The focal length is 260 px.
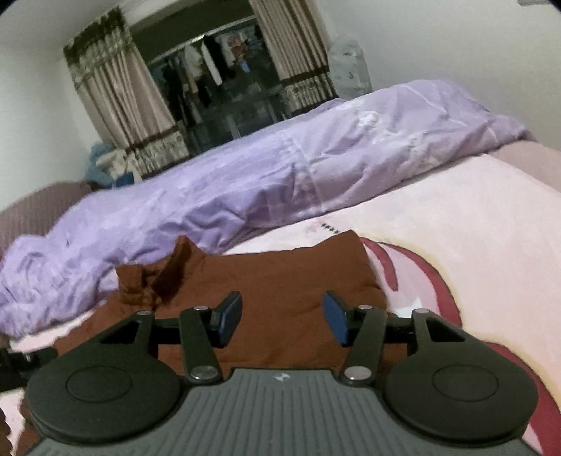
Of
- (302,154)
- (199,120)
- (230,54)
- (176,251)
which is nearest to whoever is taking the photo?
(176,251)

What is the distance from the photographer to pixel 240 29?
2.299m

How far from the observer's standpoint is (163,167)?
7.064 feet

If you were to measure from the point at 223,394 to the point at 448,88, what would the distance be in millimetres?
889

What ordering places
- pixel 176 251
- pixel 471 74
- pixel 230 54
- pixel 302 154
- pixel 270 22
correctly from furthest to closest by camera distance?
pixel 230 54
pixel 270 22
pixel 471 74
pixel 302 154
pixel 176 251

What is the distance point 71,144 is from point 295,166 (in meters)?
2.812

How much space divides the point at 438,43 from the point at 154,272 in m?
1.629

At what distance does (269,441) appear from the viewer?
1.43 inches

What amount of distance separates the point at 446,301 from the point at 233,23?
3.274 meters

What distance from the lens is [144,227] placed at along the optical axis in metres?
0.581

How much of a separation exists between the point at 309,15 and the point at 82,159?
2.729m

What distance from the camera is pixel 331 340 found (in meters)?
0.197

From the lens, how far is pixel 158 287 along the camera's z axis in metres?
0.353

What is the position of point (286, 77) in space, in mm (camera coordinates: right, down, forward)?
(51, -1446, 2084)

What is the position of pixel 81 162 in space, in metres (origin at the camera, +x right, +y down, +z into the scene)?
(-2.099, -0.753, 2.053)

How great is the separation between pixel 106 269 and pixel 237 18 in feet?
9.996

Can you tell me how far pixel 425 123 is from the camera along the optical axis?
0.487 m

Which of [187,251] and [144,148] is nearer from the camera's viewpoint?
[187,251]

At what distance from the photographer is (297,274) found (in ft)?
0.939

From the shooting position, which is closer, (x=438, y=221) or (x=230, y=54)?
(x=438, y=221)

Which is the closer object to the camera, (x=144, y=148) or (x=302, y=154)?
(x=302, y=154)

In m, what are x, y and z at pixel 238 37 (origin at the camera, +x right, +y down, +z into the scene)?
(-0.492, -2.277, 2.349)

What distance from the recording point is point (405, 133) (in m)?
0.468
